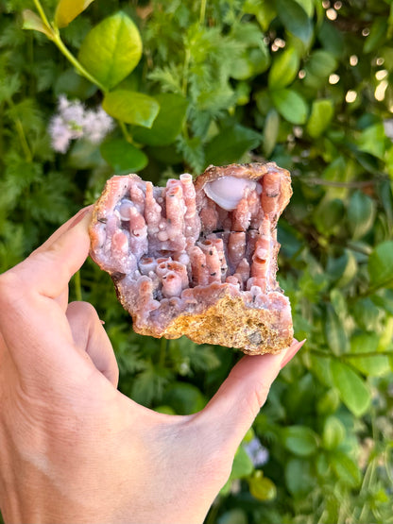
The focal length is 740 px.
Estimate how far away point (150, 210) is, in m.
0.37
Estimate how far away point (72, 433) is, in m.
0.32
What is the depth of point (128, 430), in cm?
33.3
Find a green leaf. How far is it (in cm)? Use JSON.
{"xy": [111, 49], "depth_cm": 41.8}
